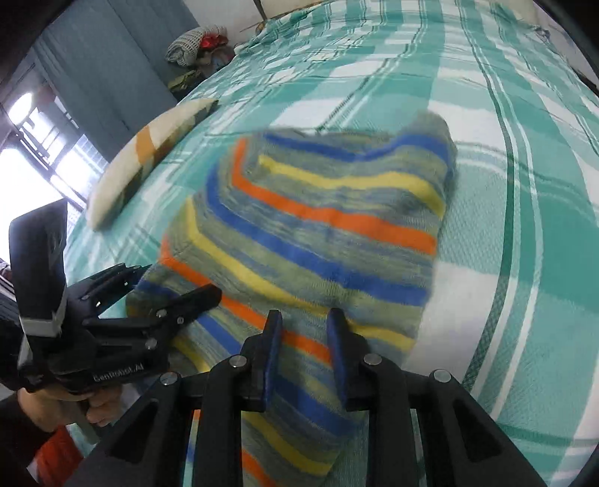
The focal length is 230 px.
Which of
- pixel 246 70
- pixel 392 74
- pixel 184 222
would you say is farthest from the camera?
pixel 246 70

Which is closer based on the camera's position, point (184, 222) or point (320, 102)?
point (184, 222)

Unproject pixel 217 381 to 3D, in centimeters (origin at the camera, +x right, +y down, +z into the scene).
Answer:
(-2.7, 4.0, 6.2)

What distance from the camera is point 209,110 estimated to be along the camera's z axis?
1.301 feet

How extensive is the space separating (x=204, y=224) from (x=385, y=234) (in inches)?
4.96

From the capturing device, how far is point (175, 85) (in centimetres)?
124.1

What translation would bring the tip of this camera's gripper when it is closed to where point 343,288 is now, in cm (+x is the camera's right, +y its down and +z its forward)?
(1.8, -2.2, -2.8)

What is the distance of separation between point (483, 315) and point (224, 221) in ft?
0.536

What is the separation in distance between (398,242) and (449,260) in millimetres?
28

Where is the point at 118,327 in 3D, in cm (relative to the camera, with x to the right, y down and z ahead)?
(-9.7, 3.7, 8.9)

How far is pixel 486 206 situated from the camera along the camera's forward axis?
94 millimetres

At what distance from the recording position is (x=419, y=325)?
84 millimetres

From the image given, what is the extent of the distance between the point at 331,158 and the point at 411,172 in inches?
2.47

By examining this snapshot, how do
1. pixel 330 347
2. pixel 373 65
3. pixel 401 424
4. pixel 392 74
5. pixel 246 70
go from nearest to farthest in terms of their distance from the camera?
pixel 401 424 → pixel 330 347 → pixel 392 74 → pixel 373 65 → pixel 246 70

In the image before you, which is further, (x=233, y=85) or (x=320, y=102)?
(x=233, y=85)

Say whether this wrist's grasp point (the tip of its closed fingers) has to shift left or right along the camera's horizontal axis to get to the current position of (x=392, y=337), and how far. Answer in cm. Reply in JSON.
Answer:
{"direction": "right", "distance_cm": 3.6}

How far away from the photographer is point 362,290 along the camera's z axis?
9.7 cm

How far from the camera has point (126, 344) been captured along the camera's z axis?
0.285 ft

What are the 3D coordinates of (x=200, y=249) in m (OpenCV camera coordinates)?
(-0.072, -0.005, 0.152)

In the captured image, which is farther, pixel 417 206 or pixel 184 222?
pixel 184 222

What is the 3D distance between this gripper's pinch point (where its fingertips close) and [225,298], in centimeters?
4.8

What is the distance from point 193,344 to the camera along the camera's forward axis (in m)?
0.117

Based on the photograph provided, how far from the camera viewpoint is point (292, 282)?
113mm

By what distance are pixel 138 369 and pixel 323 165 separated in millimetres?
170

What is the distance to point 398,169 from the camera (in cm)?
11.3

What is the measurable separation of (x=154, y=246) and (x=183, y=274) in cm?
8.4

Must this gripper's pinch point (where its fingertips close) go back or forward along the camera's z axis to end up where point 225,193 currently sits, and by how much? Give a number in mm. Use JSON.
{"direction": "forward", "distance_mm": 37}
